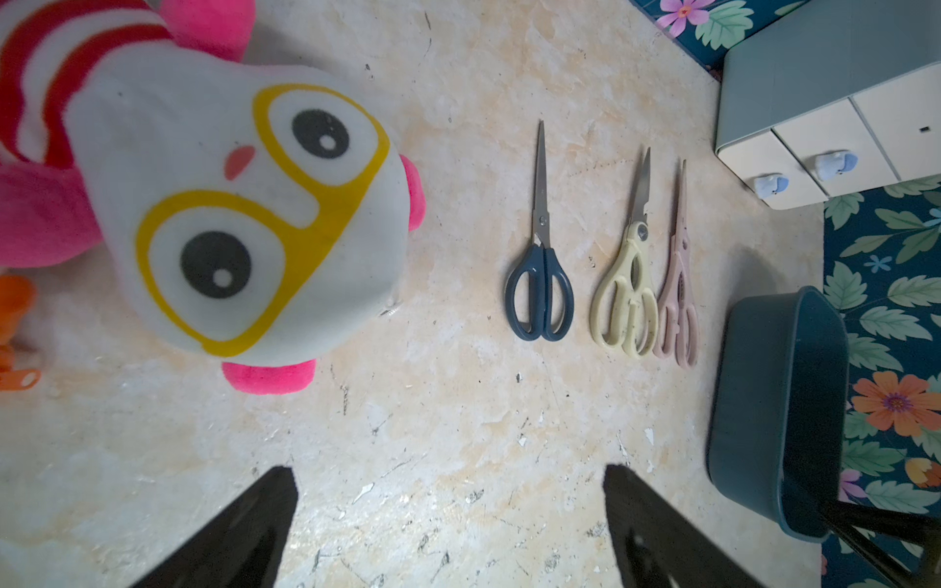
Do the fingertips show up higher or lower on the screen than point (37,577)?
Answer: Higher
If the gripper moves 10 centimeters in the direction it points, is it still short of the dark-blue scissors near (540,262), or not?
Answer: Yes
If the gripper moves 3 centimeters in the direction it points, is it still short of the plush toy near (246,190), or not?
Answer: Yes
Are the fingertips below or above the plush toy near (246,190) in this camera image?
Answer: Below
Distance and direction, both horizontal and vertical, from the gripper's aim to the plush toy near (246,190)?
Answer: Left: 6.8 centimeters and up: 6.9 centimeters
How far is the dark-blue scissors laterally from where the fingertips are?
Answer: Right: 6.7 centimeters
